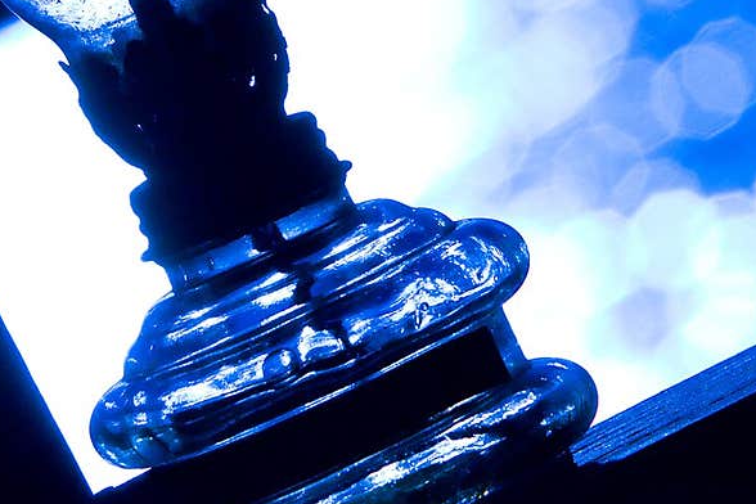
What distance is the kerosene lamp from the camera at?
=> 41.1 cm.
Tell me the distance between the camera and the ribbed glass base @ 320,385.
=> 39.4 cm.
